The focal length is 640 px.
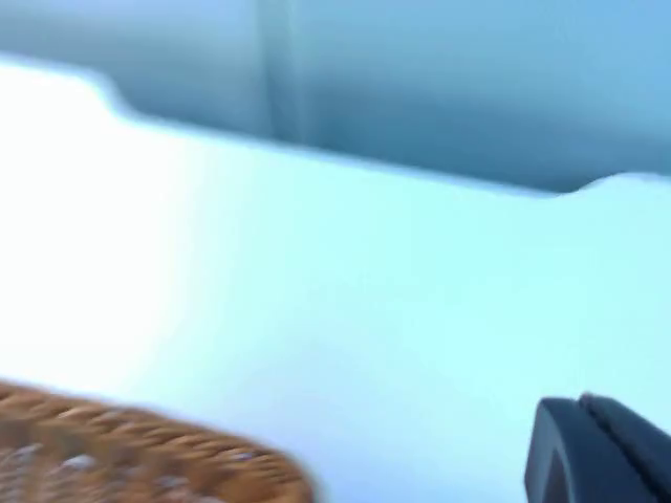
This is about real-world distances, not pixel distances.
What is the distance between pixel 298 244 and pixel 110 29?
0.808ft

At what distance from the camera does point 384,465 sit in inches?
16.30

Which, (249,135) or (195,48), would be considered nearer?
(195,48)

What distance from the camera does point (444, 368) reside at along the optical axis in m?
0.434

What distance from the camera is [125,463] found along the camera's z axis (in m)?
0.380

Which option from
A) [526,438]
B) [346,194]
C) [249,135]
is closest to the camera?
[526,438]

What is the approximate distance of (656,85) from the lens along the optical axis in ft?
1.403

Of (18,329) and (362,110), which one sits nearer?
(18,329)

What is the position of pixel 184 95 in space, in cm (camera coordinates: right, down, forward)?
(-13.5, -15.7, 57.9)

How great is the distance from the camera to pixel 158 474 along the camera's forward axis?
0.371 metres

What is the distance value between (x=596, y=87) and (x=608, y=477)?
0.411 m

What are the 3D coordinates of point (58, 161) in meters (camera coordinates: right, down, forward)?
(-0.210, -0.082, 0.491)

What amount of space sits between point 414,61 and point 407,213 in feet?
0.360

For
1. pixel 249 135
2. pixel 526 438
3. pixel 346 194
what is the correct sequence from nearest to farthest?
1. pixel 526 438
2. pixel 346 194
3. pixel 249 135

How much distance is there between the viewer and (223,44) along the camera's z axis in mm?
506

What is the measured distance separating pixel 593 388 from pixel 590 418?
0.351 m

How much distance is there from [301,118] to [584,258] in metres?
0.263

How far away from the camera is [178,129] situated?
1.640 ft

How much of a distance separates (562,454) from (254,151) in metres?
0.421

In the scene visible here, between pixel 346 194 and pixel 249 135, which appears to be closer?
pixel 346 194

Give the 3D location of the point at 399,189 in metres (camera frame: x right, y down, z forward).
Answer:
(0.049, -0.061, 0.480)

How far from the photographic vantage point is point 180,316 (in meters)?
0.449

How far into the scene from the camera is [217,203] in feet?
1.567
